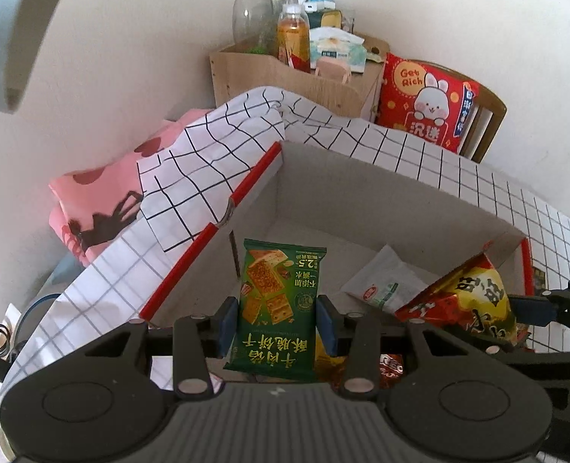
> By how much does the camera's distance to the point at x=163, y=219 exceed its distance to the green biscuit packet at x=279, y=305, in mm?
163 mm
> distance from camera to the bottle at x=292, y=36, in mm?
452 mm
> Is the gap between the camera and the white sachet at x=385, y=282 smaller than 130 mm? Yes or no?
no
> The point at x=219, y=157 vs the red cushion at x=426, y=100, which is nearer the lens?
the point at x=219, y=157
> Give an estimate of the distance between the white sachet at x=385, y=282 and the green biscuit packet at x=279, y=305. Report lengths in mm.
175 mm
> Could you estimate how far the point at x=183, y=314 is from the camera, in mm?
199 mm
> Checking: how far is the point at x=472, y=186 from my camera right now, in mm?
406 mm
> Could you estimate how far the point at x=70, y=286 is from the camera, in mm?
231 mm
